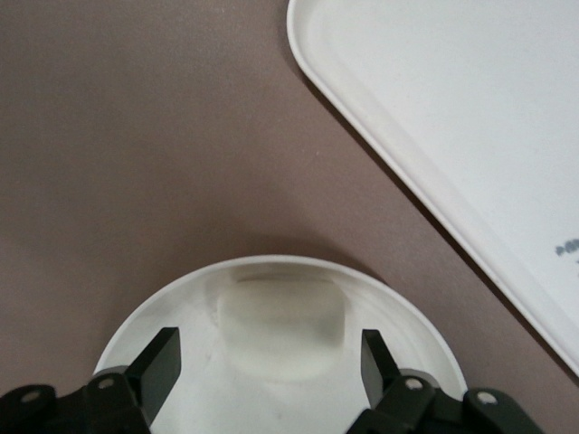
If I'm looking through this camera, how far away is point (393, 222)?
A. 7.4 inches
B. 4.4 inches
C. 1.6 inches
D. 2.6 inches
A
i need the depth for point (193, 420)
A. 5.5 inches
B. 3.8 inches
C. 7.9 inches
C
How far into the scene is point (527, 101), counting from the camera?
A. 6.8 inches
B. 4.8 inches
A
What's the range from the camera to point (129, 140)?
A. 7.2 inches
B. 13.5 inches
A
Tell me the distance from the viewpoint to point (320, 199).
A. 5.1 inches
B. 7.3 inches
B
